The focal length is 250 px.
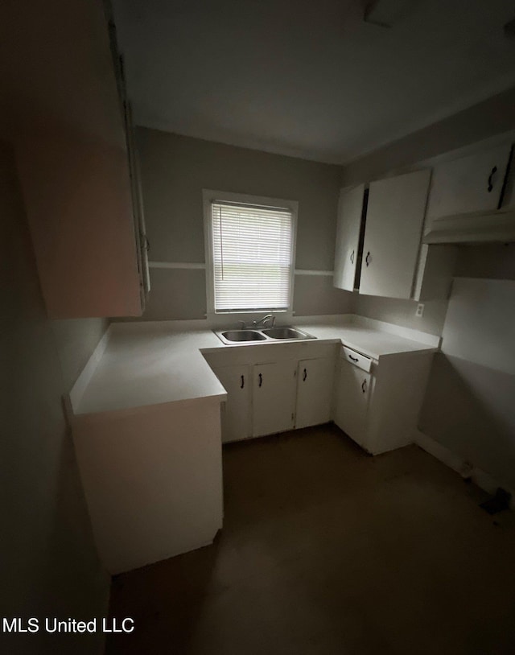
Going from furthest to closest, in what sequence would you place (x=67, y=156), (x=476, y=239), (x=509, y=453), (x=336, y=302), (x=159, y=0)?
1. (x=336, y=302)
2. (x=509, y=453)
3. (x=476, y=239)
4. (x=159, y=0)
5. (x=67, y=156)

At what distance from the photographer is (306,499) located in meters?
1.68

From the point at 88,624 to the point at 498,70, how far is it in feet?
10.5

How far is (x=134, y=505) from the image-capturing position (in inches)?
46.8

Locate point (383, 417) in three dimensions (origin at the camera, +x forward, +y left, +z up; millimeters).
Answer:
(2016, -1013, -722)

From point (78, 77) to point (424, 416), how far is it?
2757 millimetres

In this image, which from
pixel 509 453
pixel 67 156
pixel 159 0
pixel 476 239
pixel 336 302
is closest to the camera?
pixel 67 156

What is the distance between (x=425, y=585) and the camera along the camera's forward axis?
1230mm

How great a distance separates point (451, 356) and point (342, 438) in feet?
3.71

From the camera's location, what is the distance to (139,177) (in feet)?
5.50

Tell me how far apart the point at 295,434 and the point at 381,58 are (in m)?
2.62

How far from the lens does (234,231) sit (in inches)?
91.0

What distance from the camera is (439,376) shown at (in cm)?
202

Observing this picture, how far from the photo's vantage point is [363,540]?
56.4 inches

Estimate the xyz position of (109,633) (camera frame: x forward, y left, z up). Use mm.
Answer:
(1060, 625, -1295)

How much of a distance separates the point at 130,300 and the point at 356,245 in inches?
79.2

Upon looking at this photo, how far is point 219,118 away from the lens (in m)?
1.86

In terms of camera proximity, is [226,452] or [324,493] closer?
[324,493]

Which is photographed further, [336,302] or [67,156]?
[336,302]

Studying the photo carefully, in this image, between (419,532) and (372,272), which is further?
(372,272)

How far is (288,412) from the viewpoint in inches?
88.9

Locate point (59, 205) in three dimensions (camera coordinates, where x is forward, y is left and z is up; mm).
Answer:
(883, 699, 430)

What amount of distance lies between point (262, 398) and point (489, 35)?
2410 mm
